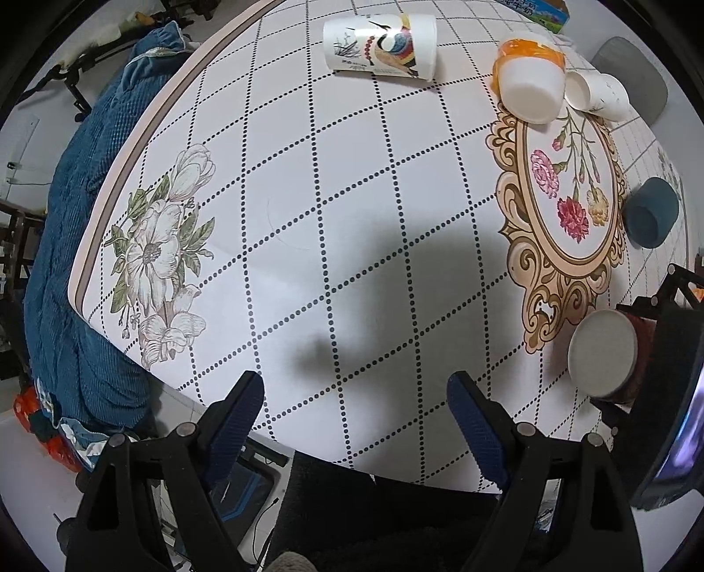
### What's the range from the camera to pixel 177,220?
From where the picture was taken, pixel 177,220 is about 19.6 centimeters away.

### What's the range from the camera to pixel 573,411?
From where the picture was taken, pixel 573,411 is about 21.9 centimeters away.

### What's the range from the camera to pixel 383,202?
From where the picture was taken, pixel 383,202 is about 20.5 centimeters away.

